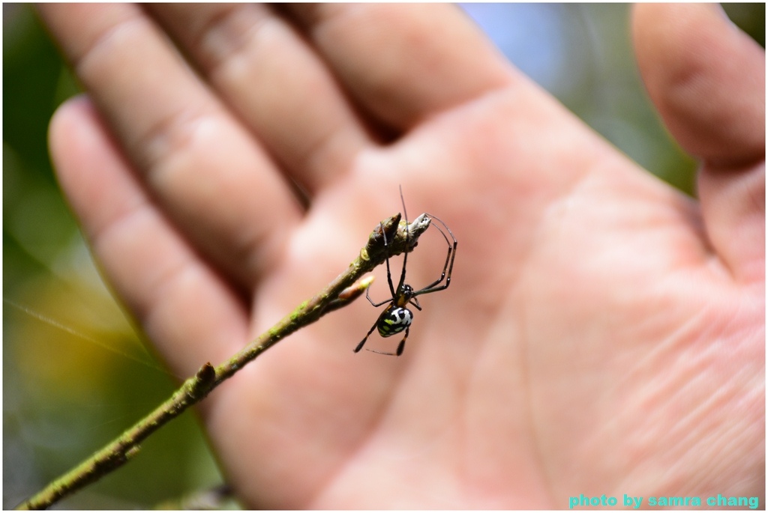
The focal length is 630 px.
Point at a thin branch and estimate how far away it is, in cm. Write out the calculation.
Location: (229, 367)
Edge pixels: (21, 508), (429, 220)
Apparent span = sqrt((429 - 21)^2 + (508 - 220)^2) = 499 px
True span: about 7.0 cm
Depth = focal length * true span / apparent span = 630 * 7.0 / 499 = 8.8 cm
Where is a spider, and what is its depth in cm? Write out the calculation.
Location: (406, 291)
Edge pixels: (378, 353), (439, 219)
Apparent span = sqrt((439 - 378)^2 + (353 - 219)^2) = 147 px
True span: about 2.8 cm
Depth = focal length * true span / apparent span = 630 * 2.8 / 147 = 12.0 cm
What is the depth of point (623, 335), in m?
0.17
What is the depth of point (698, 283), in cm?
16.1
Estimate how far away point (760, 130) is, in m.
0.15
